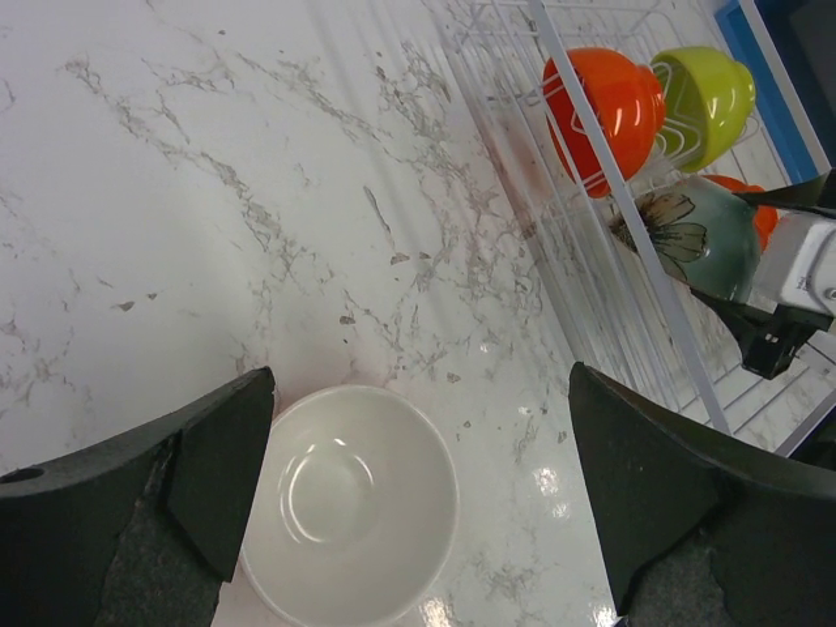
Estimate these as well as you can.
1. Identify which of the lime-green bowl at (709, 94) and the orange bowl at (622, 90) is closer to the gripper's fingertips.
the orange bowl
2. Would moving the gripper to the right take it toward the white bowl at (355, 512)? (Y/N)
N
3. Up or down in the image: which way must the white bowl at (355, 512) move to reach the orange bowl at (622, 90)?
up
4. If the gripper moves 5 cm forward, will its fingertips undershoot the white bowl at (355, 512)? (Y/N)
N
